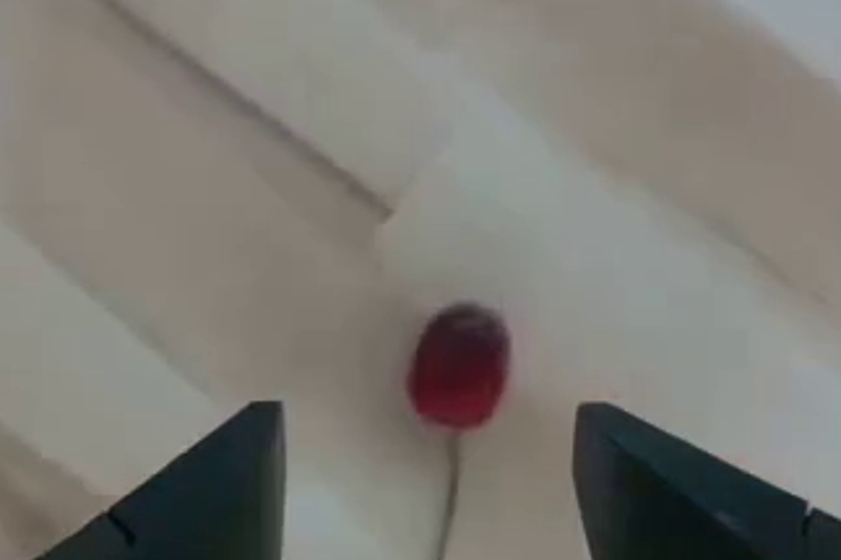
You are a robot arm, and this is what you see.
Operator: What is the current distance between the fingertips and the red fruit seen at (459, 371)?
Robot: 2.2 inches
